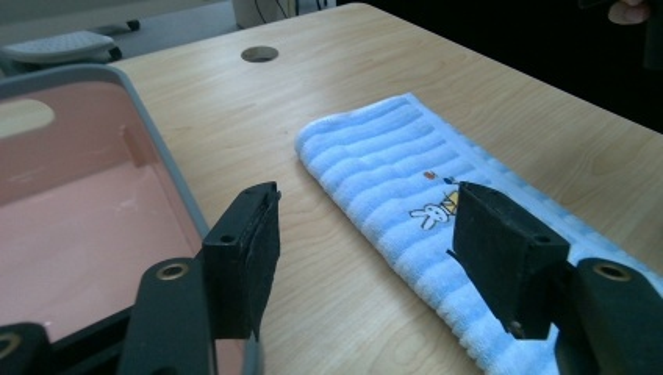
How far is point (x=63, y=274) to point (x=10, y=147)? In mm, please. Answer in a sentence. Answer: As the crow flies, point (x=63, y=274) to point (x=10, y=147) is 103 millimeters.
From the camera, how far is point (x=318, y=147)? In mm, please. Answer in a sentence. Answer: In this image, the depth of point (x=318, y=147) is roughly 283 millimeters.
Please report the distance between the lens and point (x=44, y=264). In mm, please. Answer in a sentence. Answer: The distance between the camera and point (x=44, y=264) comes out to 226 millimeters.
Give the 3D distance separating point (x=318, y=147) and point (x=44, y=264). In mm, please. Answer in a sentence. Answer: Taking depth into account, point (x=318, y=147) and point (x=44, y=264) are 209 millimeters apart.
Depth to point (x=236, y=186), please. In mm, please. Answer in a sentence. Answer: The distance from the camera to point (x=236, y=186) is 283 millimeters.
